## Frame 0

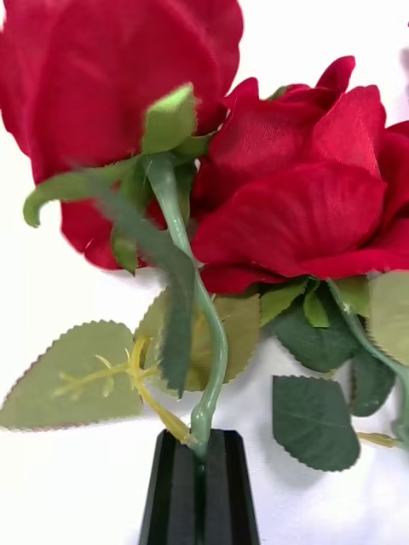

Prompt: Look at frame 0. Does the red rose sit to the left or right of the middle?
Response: right

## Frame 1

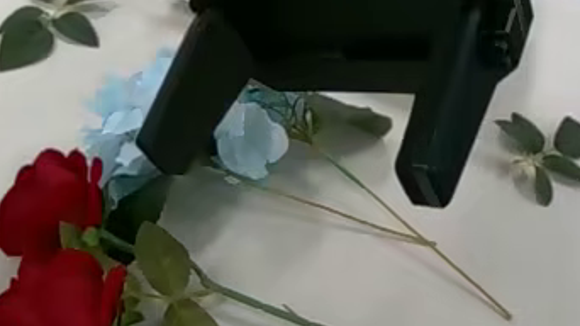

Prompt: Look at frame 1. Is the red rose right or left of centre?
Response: left

